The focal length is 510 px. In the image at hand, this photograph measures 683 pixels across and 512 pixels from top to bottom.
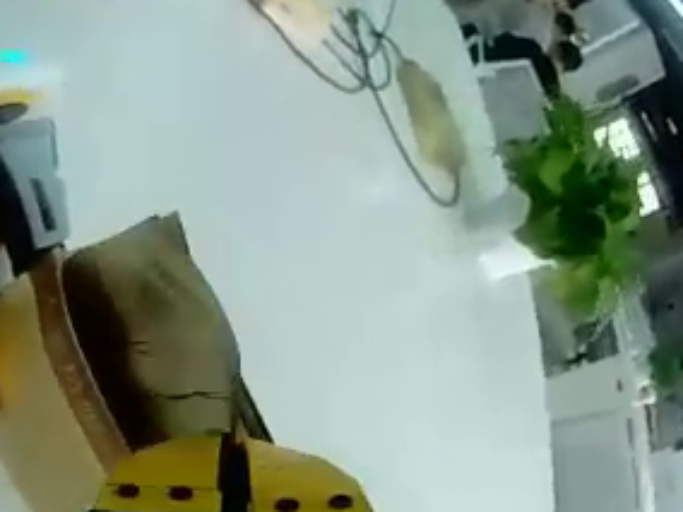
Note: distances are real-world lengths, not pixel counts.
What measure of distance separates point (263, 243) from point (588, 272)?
53.9 centimetres

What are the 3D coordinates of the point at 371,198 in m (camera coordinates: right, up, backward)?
(0.038, 0.071, -0.638)

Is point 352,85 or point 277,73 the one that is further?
point 352,85

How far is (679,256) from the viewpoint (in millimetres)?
5208

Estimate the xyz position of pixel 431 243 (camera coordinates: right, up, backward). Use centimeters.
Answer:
(13.3, 1.6, -74.8)

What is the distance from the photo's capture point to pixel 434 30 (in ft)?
4.184

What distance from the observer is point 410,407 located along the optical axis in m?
0.558

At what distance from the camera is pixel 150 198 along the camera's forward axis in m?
0.349

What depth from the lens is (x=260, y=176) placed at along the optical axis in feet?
1.529

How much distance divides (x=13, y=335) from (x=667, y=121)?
21.407 feet

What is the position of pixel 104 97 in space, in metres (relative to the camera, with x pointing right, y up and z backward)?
(-0.175, 0.117, -0.338)

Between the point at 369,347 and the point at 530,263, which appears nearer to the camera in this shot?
the point at 369,347

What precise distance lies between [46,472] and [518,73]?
285.7cm

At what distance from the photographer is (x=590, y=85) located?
463.8 cm

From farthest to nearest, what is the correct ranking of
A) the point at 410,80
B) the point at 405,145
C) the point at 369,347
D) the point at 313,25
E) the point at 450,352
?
1. the point at 410,80
2. the point at 405,145
3. the point at 450,352
4. the point at 313,25
5. the point at 369,347

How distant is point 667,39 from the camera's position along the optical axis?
4.305m

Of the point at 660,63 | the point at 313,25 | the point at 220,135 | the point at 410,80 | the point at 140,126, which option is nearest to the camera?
the point at 140,126

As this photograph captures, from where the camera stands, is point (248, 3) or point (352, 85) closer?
point (248, 3)

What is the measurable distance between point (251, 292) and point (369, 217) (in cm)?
24.2

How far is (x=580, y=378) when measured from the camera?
9.229 feet

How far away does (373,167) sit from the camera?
2.215 feet

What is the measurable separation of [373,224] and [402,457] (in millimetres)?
275
